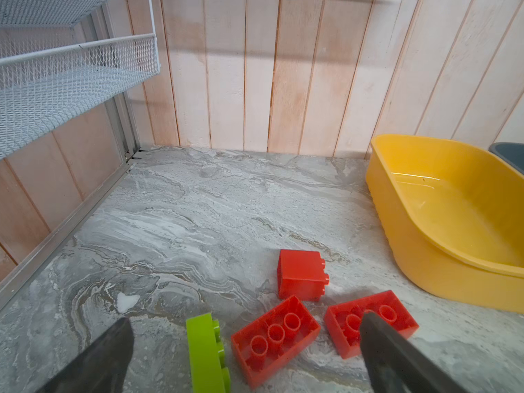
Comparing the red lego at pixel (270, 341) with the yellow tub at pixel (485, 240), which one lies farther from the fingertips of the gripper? yellow tub
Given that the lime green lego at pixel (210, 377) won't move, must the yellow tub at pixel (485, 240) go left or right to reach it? left
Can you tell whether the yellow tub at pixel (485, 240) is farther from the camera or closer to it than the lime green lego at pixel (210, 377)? farther
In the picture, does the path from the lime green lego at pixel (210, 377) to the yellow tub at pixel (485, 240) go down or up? up
